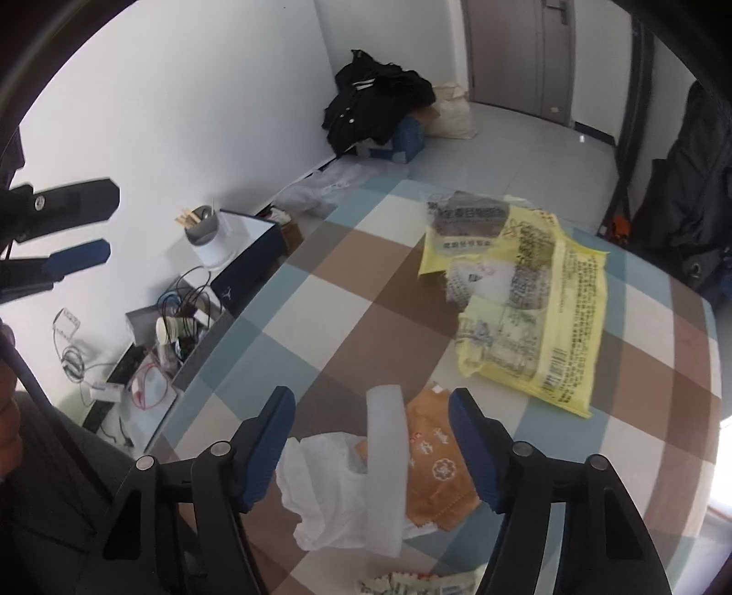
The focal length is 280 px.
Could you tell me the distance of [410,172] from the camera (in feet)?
3.580

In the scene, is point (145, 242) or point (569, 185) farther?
point (569, 185)

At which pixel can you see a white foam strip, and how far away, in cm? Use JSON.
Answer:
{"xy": [384, 462], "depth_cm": 13.9}

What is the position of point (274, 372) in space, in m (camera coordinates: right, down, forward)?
(-0.070, 0.039, 0.190)

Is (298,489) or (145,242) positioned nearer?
(298,489)

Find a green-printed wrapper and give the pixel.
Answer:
(412, 586)

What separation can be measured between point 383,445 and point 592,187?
146.1cm

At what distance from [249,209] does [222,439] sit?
98.3 centimetres

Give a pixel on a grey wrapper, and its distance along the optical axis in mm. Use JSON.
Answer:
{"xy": [467, 215], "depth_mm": 231}

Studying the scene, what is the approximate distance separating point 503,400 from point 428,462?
6.0cm

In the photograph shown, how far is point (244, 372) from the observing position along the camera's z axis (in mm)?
193

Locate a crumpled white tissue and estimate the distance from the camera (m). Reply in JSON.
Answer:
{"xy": [320, 485], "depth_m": 0.135}

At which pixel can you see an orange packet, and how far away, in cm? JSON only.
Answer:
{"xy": [439, 476], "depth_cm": 13.2}

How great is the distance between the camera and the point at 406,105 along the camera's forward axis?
0.884 metres

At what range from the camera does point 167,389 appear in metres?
0.672

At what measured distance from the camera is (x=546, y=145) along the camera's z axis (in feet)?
3.888

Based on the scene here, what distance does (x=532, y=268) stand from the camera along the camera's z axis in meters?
0.167

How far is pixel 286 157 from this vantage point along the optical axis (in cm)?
94.3

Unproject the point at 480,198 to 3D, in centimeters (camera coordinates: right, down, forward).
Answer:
(10.3, -11.5, 24.0)

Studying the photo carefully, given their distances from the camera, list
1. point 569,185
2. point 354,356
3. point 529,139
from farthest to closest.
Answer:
point 529,139
point 569,185
point 354,356

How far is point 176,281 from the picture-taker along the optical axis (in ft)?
2.594

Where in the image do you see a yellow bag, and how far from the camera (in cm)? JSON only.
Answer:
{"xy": [549, 321], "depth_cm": 15.1}

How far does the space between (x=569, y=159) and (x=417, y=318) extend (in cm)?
162.6
